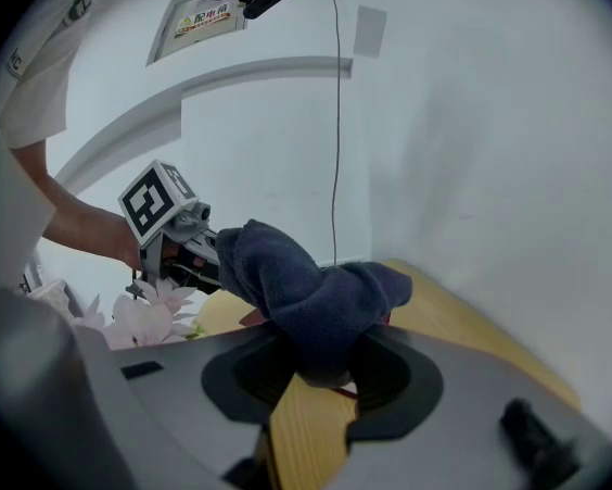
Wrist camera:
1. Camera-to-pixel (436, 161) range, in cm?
31.0 centimetres
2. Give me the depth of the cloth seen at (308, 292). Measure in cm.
8.8 centimetres
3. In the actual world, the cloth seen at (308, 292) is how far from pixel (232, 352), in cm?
4.7 centimetres
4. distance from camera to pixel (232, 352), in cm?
6.1 centimetres
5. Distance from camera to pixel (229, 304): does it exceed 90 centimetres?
no
